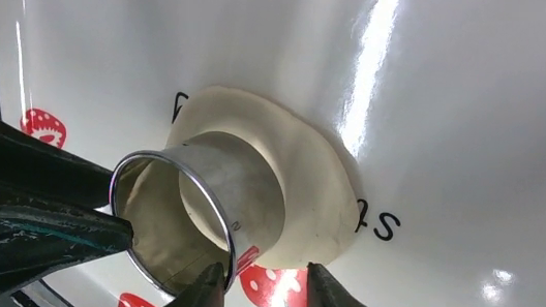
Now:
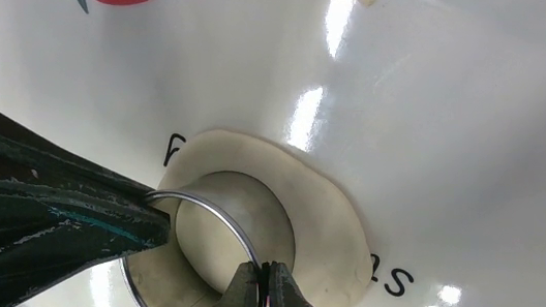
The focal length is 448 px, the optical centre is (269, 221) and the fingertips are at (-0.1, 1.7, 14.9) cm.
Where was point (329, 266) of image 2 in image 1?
[317, 212]
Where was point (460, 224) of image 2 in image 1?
[443, 165]
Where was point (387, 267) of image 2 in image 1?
[375, 211]
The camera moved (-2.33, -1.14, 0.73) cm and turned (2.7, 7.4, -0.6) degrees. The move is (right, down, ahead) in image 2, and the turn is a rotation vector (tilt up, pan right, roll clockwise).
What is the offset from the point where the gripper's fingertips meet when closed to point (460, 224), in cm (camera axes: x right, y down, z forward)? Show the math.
Match in image 1: (443, 165)
Lens distortion: small
Corrected for the turn = (443, 165) rotated by (-2.7, -7.4, 0.6) degrees = (379, 190)
Disparity in x = 379 - 460 = -81 px
Pixels from centre = 379 - 269 = 110 px
Depth = (focal length × move right - pixels from centre × move ahead) / disparity = (448 × (-2.33) - 110 × 0.73) / (-81) = (-1043.84 - 80.3) / (-81) = -1124.14 / (-81) = 13.9 cm
Right of the camera = (x - centre x) × depth / focal length = (460 - 269) × 13.9 / 448 = 5.9 cm
Down from the camera = (y - centre y) × depth / focal length = (224 - 221) × 13.9 / 448 = 0.1 cm
Offset = (right, down, depth) - fingertips = (5.9, 0.1, 13.9) - (-0.1, 1.7, 14.9) = (6.0, -1.6, -1.0) cm
Would the fingertips close on that exact spot? no
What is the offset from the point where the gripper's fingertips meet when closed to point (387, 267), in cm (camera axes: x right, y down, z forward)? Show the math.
Match in image 1: (375, 211)
Lens distortion: small
Corrected for the turn = (375, 211) rotated by (-2.7, -7.4, 0.6) degrees = (315, 233)
Disparity in x = 315 - 387 = -72 px
Pixels from centre = 315 - 269 = 46 px
Depth = (focal length × move right - pixels from centre × move ahead) / disparity = (448 × (-2.33) - 46 × 0.73) / (-72) = (-1043.84 - 33.58) / (-72) = -1077.42 / (-72) = 15.0 cm
Right of the camera = (x - centre x) × depth / focal length = (387 - 269) × 15.0 / 448 = 4.0 cm
Down from the camera = (y - centre y) × depth / focal length = (267 - 221) × 15.0 / 448 = 1.5 cm
Offset = (right, down, depth) - fingertips = (4.0, 1.5, 15.0) - (-0.1, 1.7, 14.9) = (4.1, -0.2, 0.1) cm
Would the fingertips close on that exact spot? maybe
